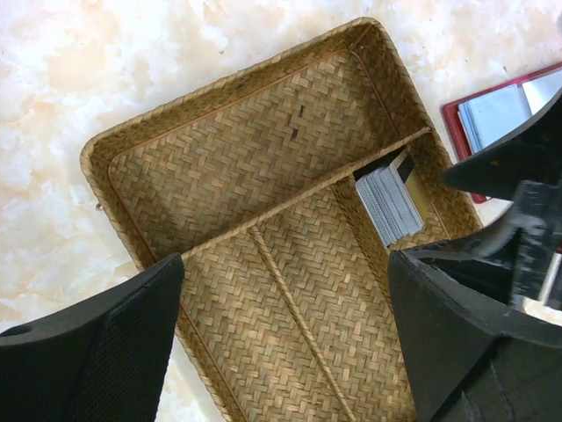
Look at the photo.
Prompt: which one is more distant pixel [3, 252] or pixel [154, 314]
Response: pixel [3, 252]

Prompt: When you look at this photo, can you tell me which of the two, pixel [291, 395] or pixel [457, 385], is positioned farther away from the camera that took it?
Response: pixel [291, 395]

Prompt: how about pixel [97, 51], is it farther than 20 centimetres from the camera
Response: yes

